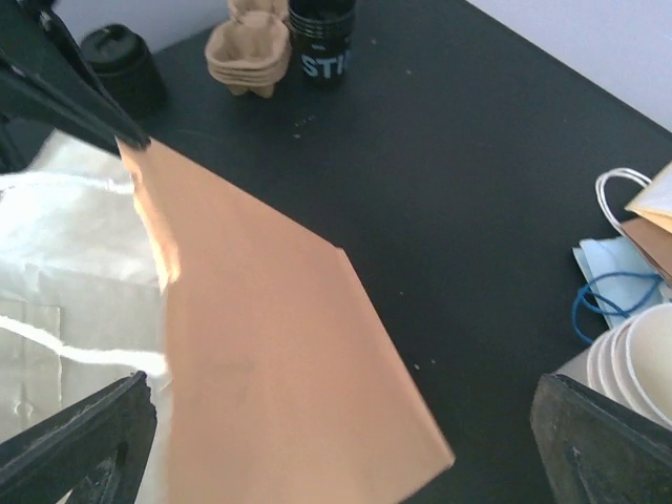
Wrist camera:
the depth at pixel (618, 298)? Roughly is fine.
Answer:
approx. 43 cm
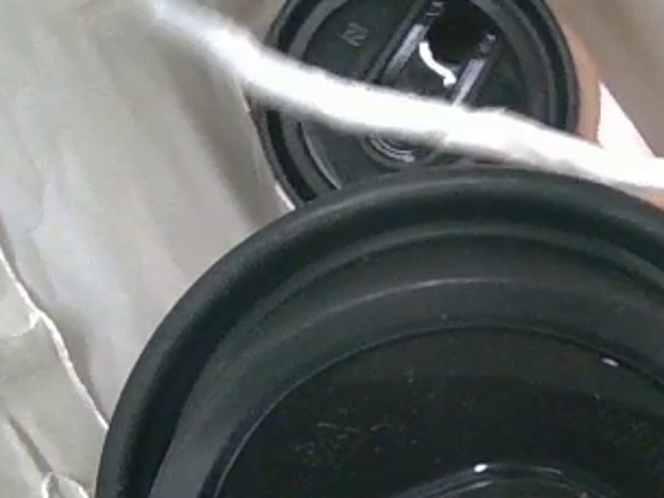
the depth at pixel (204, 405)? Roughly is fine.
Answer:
approx. 9 cm
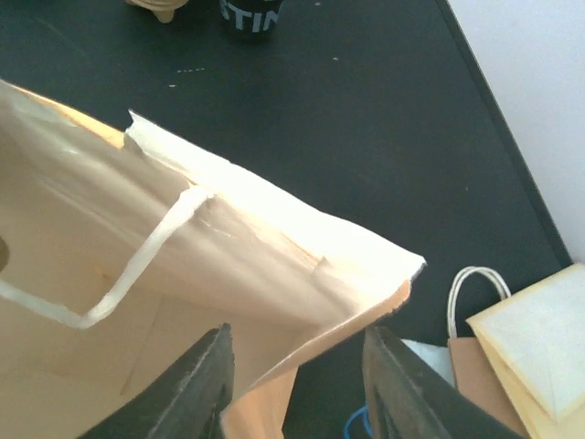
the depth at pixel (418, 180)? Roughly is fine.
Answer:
approx. 43 cm
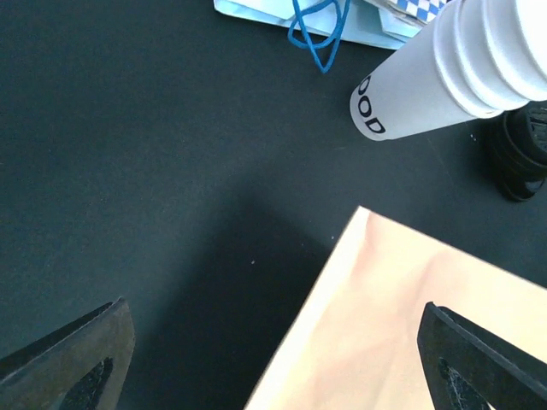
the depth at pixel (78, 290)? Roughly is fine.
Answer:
approx. 22 cm
